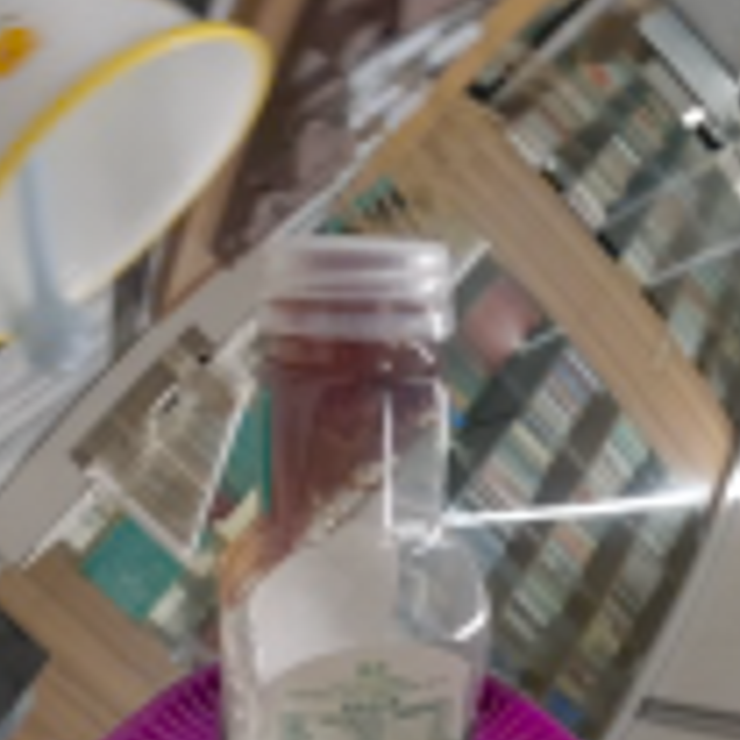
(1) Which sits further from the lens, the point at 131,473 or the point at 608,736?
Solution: The point at 608,736, by depth.
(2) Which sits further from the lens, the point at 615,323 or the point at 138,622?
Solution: The point at 615,323, by depth.
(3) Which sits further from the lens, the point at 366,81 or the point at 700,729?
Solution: The point at 700,729, by depth.
